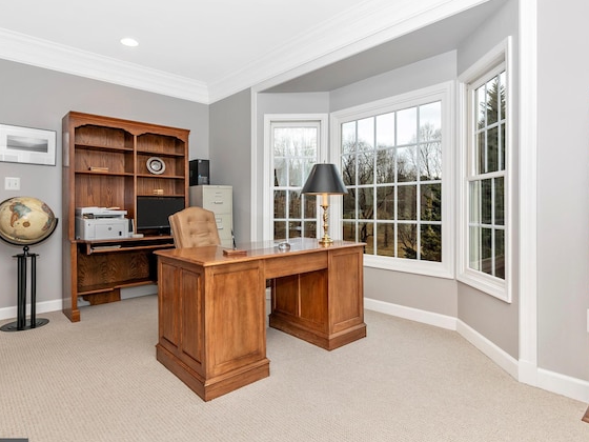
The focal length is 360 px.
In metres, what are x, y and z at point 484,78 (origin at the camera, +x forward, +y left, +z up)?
(3.03, -1.57, 1.18)

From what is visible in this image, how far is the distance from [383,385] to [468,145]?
2.17 metres

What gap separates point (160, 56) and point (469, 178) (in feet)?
11.7

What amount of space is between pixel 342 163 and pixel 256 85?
1.45 metres

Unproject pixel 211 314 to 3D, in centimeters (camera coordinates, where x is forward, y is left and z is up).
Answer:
(217, 50, -56)

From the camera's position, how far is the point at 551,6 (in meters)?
2.25

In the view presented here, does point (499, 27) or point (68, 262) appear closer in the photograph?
point (499, 27)

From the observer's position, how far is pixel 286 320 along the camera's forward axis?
3350 millimetres

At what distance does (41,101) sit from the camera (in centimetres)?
384

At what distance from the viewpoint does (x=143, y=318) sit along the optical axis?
376 centimetres

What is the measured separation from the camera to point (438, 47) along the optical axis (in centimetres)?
333

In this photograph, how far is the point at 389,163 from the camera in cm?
404

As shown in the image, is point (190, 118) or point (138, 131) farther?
point (190, 118)

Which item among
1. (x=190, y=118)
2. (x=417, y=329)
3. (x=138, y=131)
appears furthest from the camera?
(x=190, y=118)

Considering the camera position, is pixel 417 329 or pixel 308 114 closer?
pixel 417 329

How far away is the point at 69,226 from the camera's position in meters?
3.70

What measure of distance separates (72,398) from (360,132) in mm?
3664

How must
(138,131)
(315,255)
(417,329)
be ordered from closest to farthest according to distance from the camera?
(315,255) → (417,329) → (138,131)

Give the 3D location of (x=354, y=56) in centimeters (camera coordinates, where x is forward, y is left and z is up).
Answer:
(346, -57, 157)

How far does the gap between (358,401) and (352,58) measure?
2961mm

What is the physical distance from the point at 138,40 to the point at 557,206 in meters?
4.00

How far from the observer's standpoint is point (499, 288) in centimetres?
272

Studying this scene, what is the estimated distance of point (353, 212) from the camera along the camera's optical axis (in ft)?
14.4
